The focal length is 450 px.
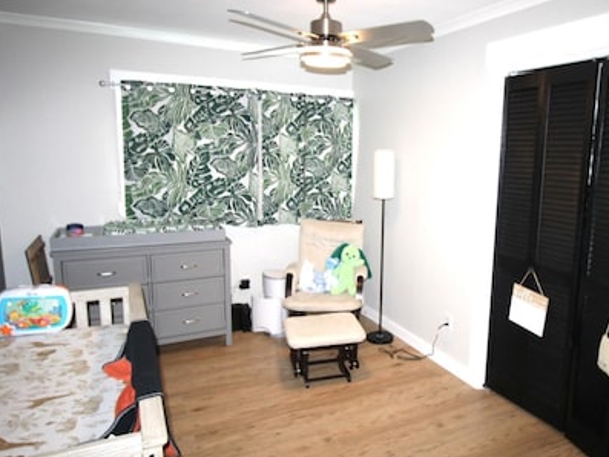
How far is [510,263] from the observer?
2.67 metres

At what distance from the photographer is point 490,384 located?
115 inches

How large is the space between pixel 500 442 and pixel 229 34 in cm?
349

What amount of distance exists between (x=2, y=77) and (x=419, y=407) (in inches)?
146

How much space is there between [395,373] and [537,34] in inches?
95.3

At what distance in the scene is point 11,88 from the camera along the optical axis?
3544mm

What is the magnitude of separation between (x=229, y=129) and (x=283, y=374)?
2.09m

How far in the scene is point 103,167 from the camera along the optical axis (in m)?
3.83

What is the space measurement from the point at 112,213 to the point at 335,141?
79.7 inches

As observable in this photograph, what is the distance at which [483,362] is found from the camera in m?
2.94

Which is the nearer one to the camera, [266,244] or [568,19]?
[568,19]

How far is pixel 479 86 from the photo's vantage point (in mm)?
2776

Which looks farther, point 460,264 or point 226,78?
point 226,78

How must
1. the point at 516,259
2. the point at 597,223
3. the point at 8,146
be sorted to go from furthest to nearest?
the point at 8,146
the point at 516,259
the point at 597,223

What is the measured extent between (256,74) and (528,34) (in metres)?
2.40

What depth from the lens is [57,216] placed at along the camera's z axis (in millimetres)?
3782

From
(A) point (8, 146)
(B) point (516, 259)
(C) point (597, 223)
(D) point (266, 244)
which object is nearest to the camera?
(C) point (597, 223)

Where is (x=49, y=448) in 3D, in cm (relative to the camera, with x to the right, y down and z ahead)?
(-79, 70, 153)

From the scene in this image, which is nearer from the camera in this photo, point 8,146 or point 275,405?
point 275,405

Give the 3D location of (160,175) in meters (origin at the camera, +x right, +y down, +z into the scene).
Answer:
(-1.15, -0.43, 3.84)

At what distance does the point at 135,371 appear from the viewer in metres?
1.65

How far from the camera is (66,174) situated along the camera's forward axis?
12.3 feet

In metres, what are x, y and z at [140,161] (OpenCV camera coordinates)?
(-1.28, -0.53, 3.78)
